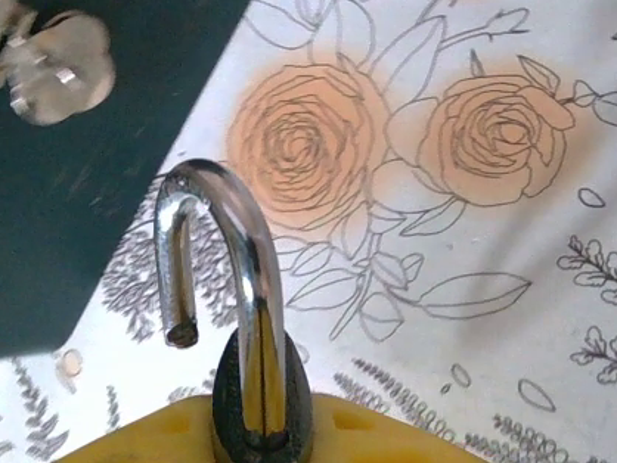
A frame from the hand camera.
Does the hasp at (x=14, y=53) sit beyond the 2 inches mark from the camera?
Yes.
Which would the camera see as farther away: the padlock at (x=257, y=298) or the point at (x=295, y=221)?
The point at (x=295, y=221).
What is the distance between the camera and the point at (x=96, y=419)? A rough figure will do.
15 centimeters.
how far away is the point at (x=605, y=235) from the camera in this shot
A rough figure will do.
11 centimeters.
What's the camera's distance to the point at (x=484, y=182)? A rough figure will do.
12 centimeters.
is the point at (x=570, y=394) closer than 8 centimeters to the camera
No.
